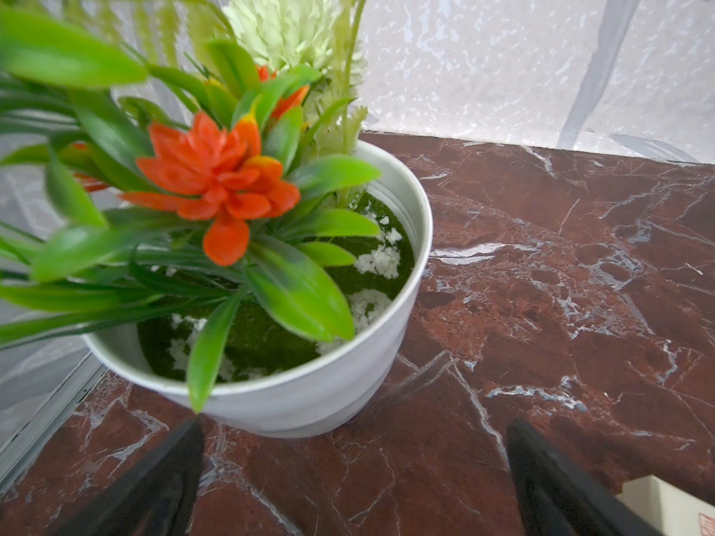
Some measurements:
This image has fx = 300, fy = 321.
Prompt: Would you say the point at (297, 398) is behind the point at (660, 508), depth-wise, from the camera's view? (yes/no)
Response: No

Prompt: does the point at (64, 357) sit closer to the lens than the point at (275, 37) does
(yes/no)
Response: No

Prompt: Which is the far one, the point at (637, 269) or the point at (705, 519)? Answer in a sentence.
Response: When the point at (637, 269) and the point at (705, 519) are compared by camera distance, the farther is the point at (637, 269).

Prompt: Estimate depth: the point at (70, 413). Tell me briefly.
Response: The point at (70, 413) is at a depth of 19.4 cm.

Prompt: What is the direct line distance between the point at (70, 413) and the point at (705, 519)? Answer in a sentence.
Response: The Euclidean distance from the point at (70, 413) to the point at (705, 519) measures 32.8 cm.

